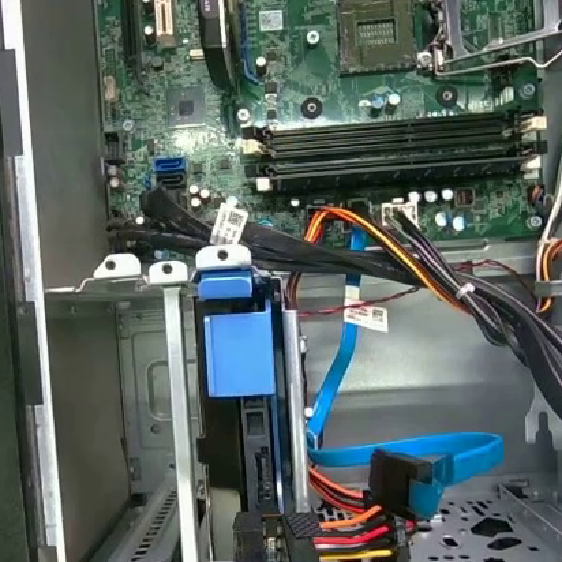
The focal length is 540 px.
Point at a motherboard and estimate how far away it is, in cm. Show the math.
Position in the image: (278, 105)
Opposite edges: (104, 118), (543, 118)
Size in the image = 543 - 104 = 439 px
Physical size: about 23.9 cm
Depth = focal length * physical size / size in the image = 540 * 23.9 / 439 = 29.4 cm
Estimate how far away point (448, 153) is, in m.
0.292
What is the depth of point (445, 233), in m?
0.302
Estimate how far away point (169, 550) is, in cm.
23.4
